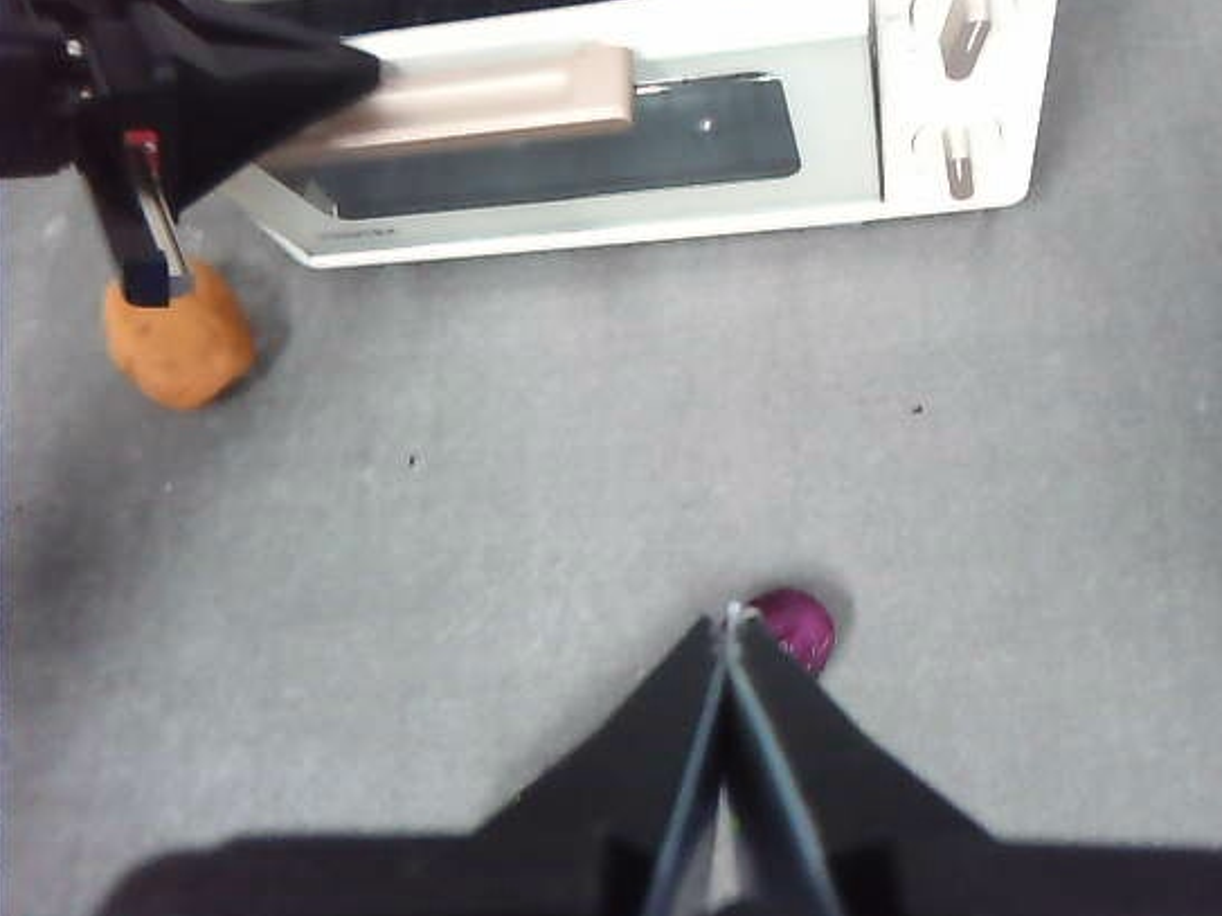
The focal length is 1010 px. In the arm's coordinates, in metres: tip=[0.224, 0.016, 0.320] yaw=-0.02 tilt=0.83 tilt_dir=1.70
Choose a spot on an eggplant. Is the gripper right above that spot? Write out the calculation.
Eggplant: pixel (795, 624)
Spot straight below the gripper: (844, 833)
Offset right in the picture ≈ -0.014 m
Offset up in the picture ≈ 0.073 m
Picture right, in the arm's axes = (cos(yaw), sin(yaw)) = (cos(-0.02), sin(-0.02)) = (1.000, -0.020)
Picture up, in the arm's axes = (-sin(yaw), cos(yaw)) = (0.020, 1.000)
Move = offset right × picture right + offset up × picture up = -0.014 × (1.000, -0.020) + 0.073 × (0.020, 1.000) = (-0.013, 0.073) m
Goal = tip + move = (0.224, 0.016) + (-0.013, 0.073) = (0.211, 0.089) m
Distance to move = √((-0.013)² + 0.073²) = 0.074 m
Lined up (within 0.02 m)? 0.074 ≥ 0.02, so no
